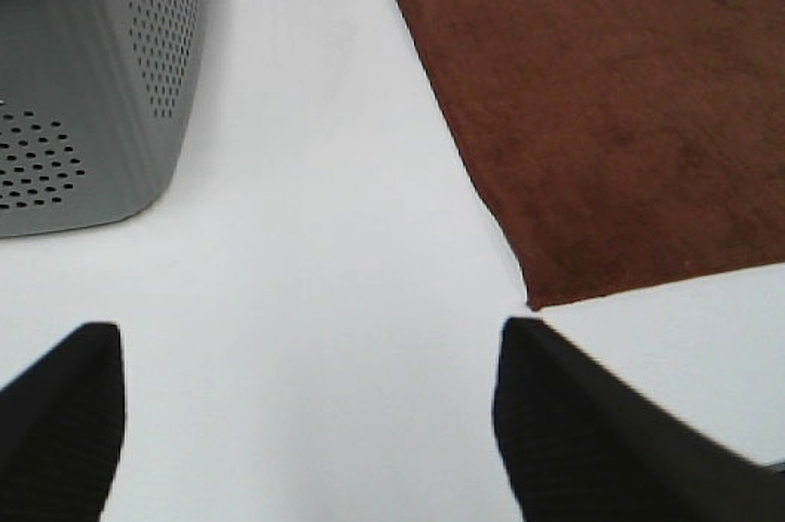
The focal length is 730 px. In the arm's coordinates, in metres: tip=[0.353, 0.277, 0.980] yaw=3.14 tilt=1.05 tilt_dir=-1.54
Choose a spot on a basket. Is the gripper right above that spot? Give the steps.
Basket: at (15, 77)
Where the gripper would land: below the image
Error right in the image ≈ -0.147 m
Error up in the image ≈ 0.214 m
Image right, in the arm's axes = (cos(yaw), sin(yaw)) = (cos(3.14), sin(3.14)) = (-1.000, 0.002)
Image up, in the arm's axes = (-sin(yaw), cos(yaw)) = (-0.002, -1.000)
Move = error right × image right + error up × image up = -0.147 × (-1.000, 0.002) + 0.214 × (-0.002, -1.000) = (0.147, -0.214) m
Goal = tip + move = (0.353, 0.277) + (0.147, -0.214) = (0.500, 0.063) m
Length of the move = √(0.147² + (-0.214)²) = 0.260 m
Lined up (within 0.02 m)? 0.260 ≥ 0.02, so no
